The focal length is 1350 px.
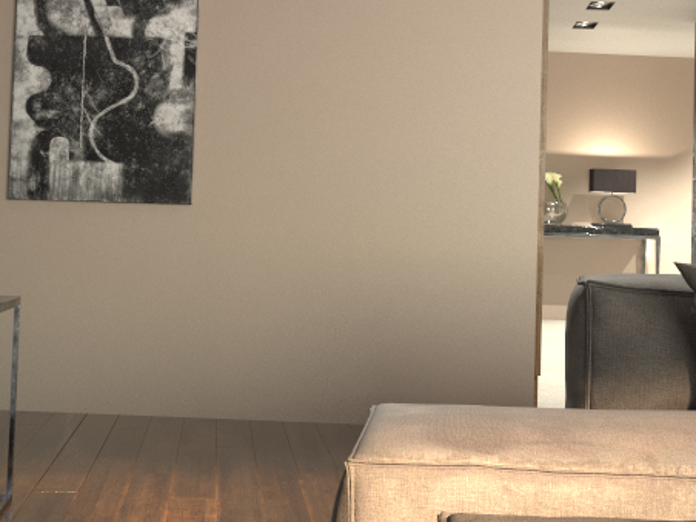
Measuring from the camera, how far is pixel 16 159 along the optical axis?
18.1 ft

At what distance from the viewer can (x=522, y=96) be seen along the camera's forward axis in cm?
539

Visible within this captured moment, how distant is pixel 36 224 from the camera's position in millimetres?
5542

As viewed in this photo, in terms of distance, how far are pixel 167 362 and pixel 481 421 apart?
9.95ft

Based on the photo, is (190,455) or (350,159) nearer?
(190,455)

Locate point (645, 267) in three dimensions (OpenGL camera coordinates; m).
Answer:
(2.80, -0.05, -12.75)

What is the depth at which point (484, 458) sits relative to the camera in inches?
93.7

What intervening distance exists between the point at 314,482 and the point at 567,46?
28.7 feet

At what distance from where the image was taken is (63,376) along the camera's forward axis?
555 centimetres

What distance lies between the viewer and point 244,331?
5493mm

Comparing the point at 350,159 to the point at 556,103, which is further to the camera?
the point at 556,103

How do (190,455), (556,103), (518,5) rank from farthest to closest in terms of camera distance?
(556,103) → (518,5) → (190,455)

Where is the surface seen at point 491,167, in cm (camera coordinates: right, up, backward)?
(58, 38, -541)

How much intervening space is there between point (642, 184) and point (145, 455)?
29.3ft

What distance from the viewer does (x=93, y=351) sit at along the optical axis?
5538 mm

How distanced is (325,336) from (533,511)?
10.3 ft

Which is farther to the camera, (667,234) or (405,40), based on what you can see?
(667,234)

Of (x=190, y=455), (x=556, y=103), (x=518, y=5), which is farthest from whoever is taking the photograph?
(x=556, y=103)

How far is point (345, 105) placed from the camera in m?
5.44

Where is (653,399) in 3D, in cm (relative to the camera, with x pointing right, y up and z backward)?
(68, -31, -303)

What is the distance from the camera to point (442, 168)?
542 cm

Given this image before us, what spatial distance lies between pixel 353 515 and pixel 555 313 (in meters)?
10.5

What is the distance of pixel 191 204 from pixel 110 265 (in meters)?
0.42
